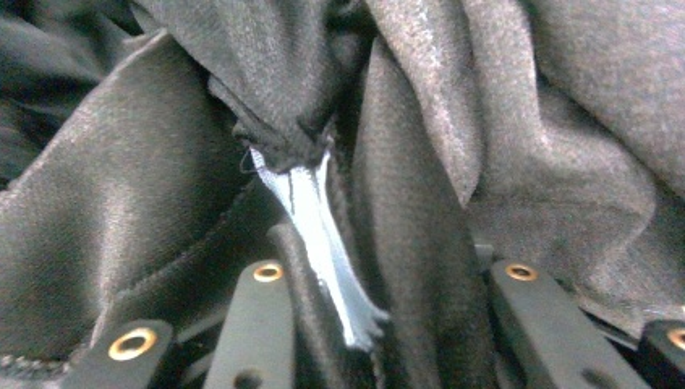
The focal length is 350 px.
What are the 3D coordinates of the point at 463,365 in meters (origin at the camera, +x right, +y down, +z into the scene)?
(0.023, 0.032, 0.065)

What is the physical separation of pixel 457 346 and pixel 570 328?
1.9 centimetres

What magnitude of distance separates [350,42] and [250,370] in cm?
6.8

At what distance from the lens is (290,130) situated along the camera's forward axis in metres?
0.08

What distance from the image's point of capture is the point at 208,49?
0.08 meters

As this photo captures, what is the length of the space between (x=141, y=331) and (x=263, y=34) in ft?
0.21

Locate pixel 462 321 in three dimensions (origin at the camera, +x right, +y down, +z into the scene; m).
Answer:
(0.023, 0.024, 0.067)

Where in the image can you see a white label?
(323, 243)

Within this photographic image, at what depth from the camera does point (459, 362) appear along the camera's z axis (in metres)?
0.07

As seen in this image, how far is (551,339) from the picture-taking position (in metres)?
0.06

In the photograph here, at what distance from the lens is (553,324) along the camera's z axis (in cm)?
5.9

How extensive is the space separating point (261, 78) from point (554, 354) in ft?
0.25

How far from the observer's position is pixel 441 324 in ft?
0.22

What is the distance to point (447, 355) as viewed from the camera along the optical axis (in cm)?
6.6

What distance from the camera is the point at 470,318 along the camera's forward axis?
6.7 cm
